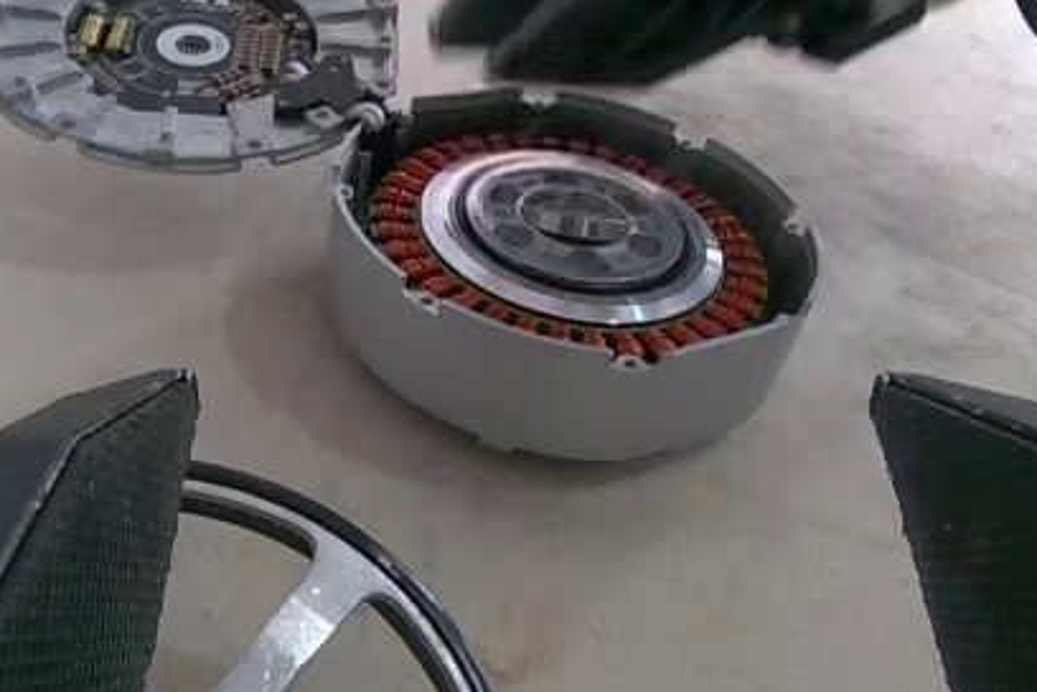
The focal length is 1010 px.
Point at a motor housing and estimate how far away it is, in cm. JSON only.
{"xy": [519, 359], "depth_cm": 15.1}
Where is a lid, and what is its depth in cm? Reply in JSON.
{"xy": [36, 36], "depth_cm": 19.4}
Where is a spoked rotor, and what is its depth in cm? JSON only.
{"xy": [275, 660], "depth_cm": 10.1}
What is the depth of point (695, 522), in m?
0.158
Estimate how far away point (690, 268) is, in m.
0.177
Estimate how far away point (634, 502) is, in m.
0.161
